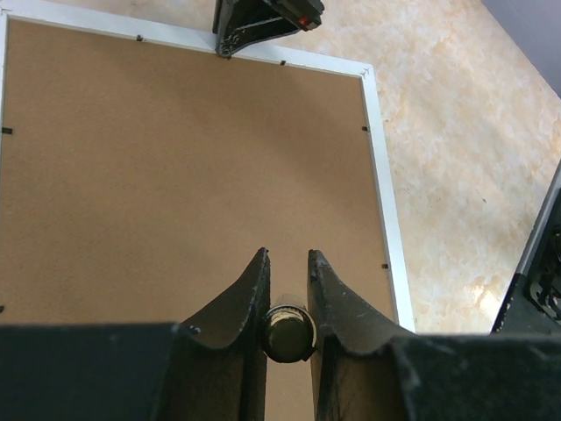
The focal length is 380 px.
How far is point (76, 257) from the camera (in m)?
0.269
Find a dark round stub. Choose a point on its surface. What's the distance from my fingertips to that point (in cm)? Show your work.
Where the fingertips would meet: at (291, 260), depth ≈ 14.9 cm
Dark round stub: at (288, 328), depth ≈ 10.0 cm
Ahead = object depth − fingertip depth = 10.0 − 14.9 = -4.9 cm
Right of the fingertips ≈ -0.1 cm
Down from the fingertips ≈ 1.2 cm
Straight-line distance = √(ahead² + right² + down²) = √((-4.9)² + (-0.1)² + 1.2²) = 5.0 cm
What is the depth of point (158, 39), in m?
0.331
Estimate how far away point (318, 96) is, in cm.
39.7
